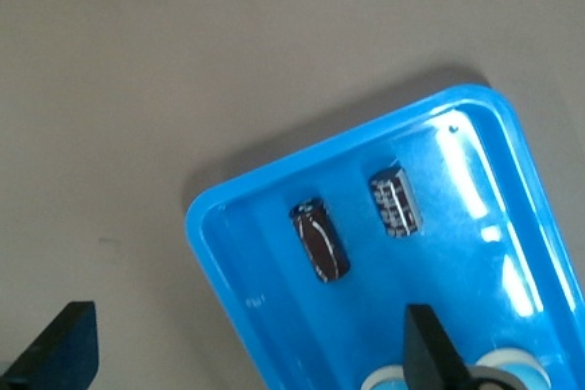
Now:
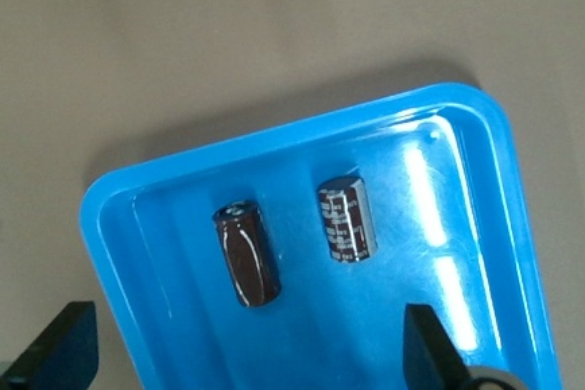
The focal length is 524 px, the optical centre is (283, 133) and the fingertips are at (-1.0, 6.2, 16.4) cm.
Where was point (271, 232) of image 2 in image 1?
[336, 221]
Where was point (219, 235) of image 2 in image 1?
[295, 228]
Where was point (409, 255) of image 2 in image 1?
[449, 225]
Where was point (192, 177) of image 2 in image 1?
[267, 186]
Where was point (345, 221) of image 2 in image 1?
[394, 204]
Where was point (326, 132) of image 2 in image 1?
[370, 137]
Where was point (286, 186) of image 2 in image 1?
[343, 183]
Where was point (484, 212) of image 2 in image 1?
[506, 186]
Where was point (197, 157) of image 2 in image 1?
[272, 170]
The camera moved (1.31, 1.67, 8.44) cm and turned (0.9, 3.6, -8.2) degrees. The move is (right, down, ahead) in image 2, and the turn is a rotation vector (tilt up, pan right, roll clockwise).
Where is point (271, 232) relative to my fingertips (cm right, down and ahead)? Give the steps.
Match in image 1: (336, 221)
Lens distortion: small
Corrected for the turn = (336, 221) rotated by (-0.9, -3.6, 8.2) degrees = (289, 233)
Disparity in x = 289 - 271 = 18 px
Pixels from centre = 289 - 283 = 6 px
Depth = (focal length * move right - pixels from centre * move ahead) / disparity = (524 * 1.31 - 6 * 8.44) / 18 = (686.44 - 50.64) / 18 = 635.8 / 18 = 35.3 cm
Right of the camera = (x - centre x) * depth / focal length = (271 - 283) * 35.3 / 524 = -0.8 cm
Down from the camera = (y - centre y) * depth / focal length = (232 - 133) * 35.3 / 524 = 6.7 cm
From the fingertips = (right, down, depth) - fingertips = (-0.8, 6.7, 35.3) - (-1.0, 6.2, 16.4) = (0.2, 0.5, 18.9) cm
If I closed now, would that point be between the fingertips? no
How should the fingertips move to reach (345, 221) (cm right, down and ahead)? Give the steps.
Match in image 1: (394, 204)
Lens distortion: small
Corrected for the turn = (394, 204) rotated by (-0.9, -3.6, 8.2) degrees = (349, 224)
Disparity in x = 349 - 345 = 4 px, too small to triangulate
Estimated depth ~ 31.1 cm
Right of the camera = (x - centre x) * depth / focal length = (345 - 283) * 31.1 / 524 = 3.7 cm
Down from the camera = (y - centre y) * depth / focal length = (221 - 133) * 31.1 / 524 = 5.2 cm
From the fingertips = (right, down, depth) - fingertips = (3.7, 5.2, 31.1) - (-1.0, 6.2, 16.4) = (4.7, -1.0, 14.7) cm
If I closed now, would that point be between the fingertips? no
